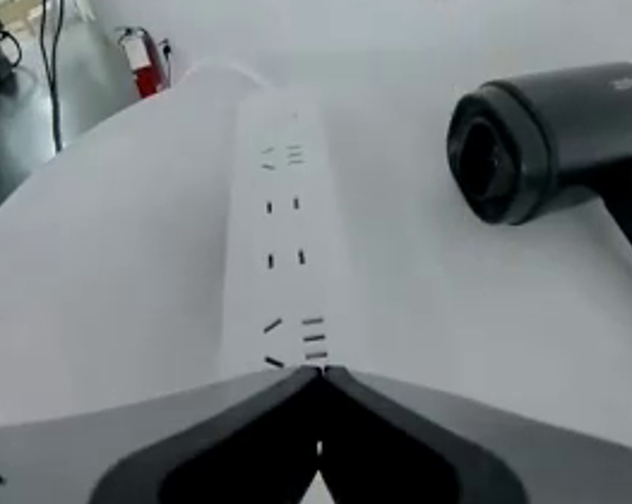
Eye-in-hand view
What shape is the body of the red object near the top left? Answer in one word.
Cylindrical
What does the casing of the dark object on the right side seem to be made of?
It seems to be made of hard plastic.
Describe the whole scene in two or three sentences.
A black gripper points over a white surface holding a long white strip with groups of dark slots, like a power strip. A dark hair dryer lies to the right. In the background at the top left, there are a red fire extinguisher, some dark cables and a grey floor.
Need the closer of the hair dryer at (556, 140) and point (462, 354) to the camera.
Going with the hair dryer at (556, 140).
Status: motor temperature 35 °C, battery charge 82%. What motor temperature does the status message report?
The status message reports a motor temperature of 35 °C.
